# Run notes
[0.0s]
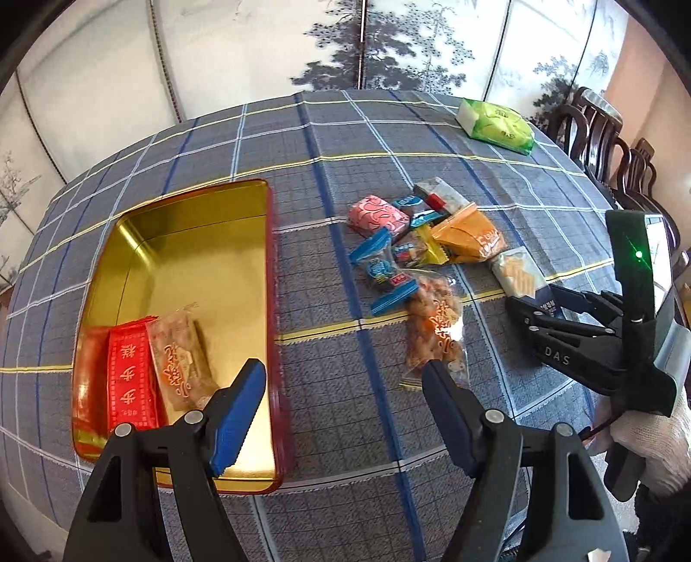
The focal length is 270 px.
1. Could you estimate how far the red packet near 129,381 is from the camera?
15.4 centimeters
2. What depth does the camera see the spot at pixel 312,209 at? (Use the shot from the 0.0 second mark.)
26.0 centimeters
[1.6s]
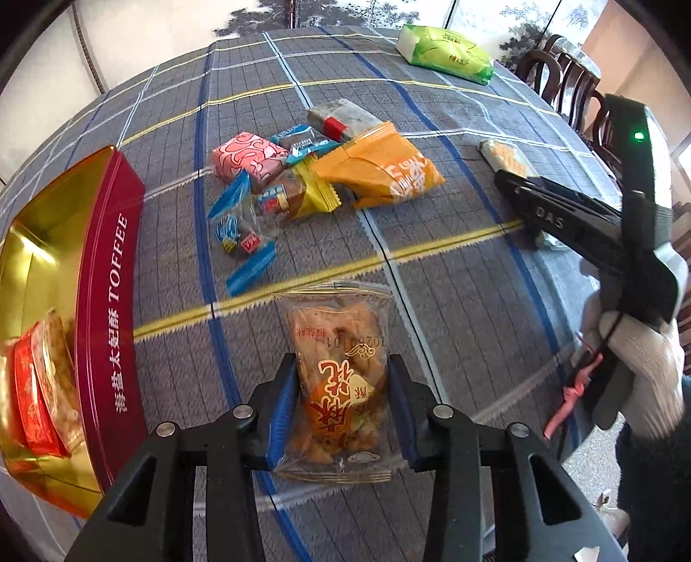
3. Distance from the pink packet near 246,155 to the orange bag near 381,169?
8.1 centimeters
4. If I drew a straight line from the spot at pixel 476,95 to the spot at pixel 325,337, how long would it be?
37.6 centimeters
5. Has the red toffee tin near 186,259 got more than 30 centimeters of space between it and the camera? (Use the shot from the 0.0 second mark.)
no
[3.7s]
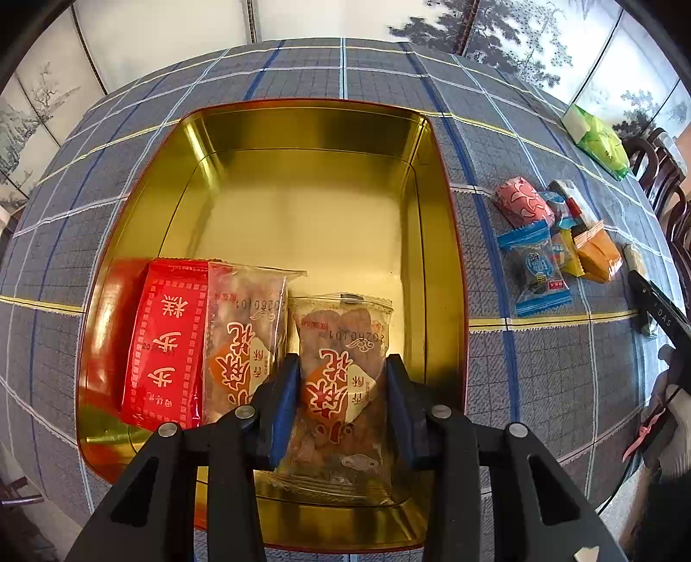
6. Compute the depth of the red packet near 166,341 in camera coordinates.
11.9 centimeters
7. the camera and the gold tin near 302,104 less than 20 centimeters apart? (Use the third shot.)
yes
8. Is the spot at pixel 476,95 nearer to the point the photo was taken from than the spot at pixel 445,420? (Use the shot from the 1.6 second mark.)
no
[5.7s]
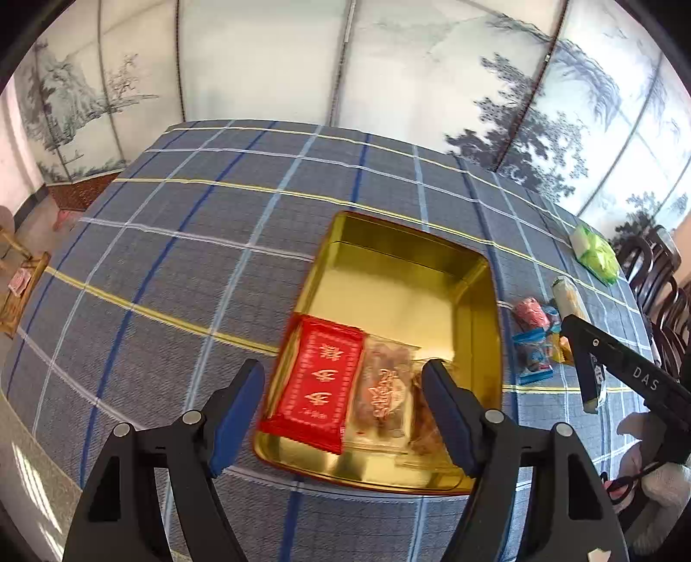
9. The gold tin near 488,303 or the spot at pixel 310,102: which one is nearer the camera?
the gold tin near 488,303
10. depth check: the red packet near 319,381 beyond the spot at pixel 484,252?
no
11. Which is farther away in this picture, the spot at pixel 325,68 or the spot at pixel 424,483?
the spot at pixel 325,68
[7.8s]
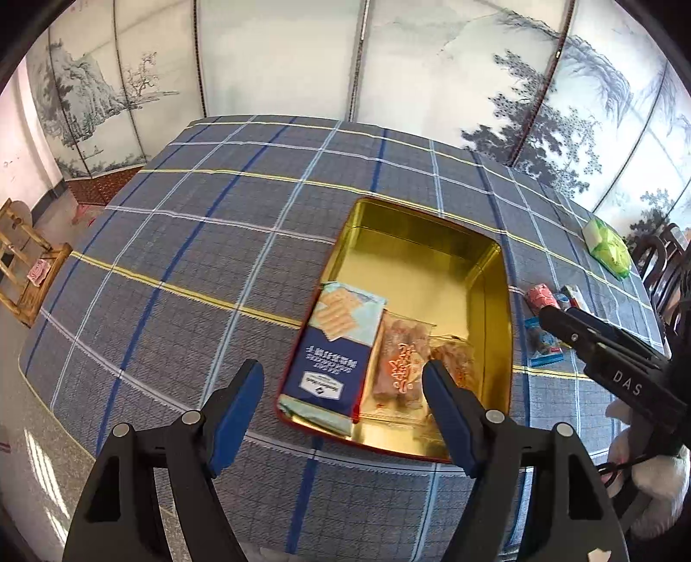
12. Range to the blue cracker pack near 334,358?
19.7 centimeters
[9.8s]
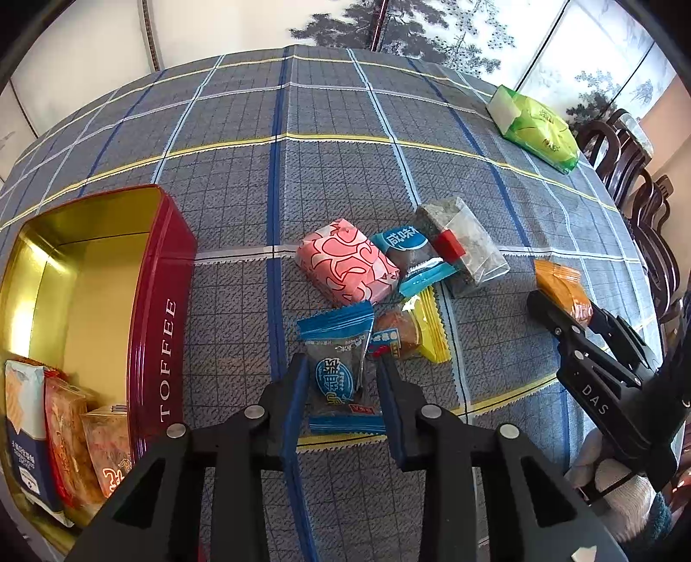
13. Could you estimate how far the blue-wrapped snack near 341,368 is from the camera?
10.9 centimeters
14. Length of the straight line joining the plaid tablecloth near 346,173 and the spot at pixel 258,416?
17.2 centimeters
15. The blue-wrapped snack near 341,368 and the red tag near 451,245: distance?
9.3 centimeters
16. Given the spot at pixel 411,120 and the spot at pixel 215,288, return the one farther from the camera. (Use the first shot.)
the spot at pixel 411,120
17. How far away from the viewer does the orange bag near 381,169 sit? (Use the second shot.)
13.4 centimeters
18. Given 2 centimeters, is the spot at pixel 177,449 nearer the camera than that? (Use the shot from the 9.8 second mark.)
no
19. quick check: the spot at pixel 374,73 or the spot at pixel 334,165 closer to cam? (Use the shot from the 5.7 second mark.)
the spot at pixel 334,165
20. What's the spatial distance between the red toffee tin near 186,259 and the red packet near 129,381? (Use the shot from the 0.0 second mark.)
12.8 centimeters
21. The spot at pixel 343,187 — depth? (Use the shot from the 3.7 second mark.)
17.5 centimeters
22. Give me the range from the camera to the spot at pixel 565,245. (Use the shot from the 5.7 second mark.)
41.9 centimeters
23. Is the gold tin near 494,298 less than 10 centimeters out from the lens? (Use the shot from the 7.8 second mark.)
no
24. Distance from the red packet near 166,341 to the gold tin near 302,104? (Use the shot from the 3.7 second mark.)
16.8 centimeters
